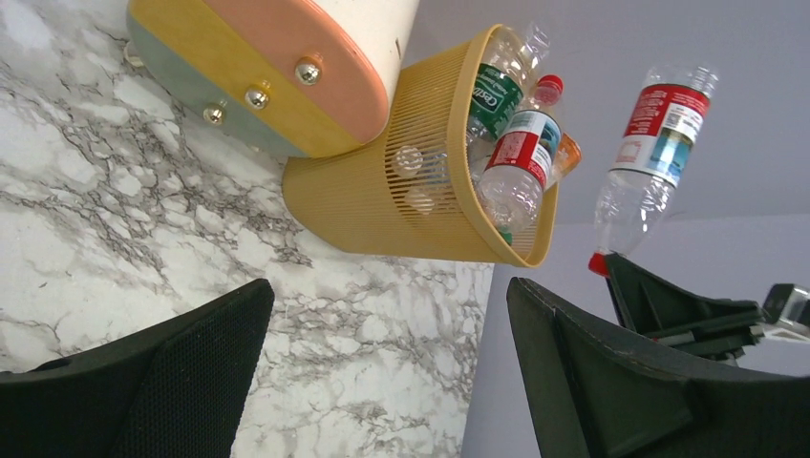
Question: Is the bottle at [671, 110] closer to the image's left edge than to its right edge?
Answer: no

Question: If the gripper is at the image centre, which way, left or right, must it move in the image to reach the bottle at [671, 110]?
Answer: right

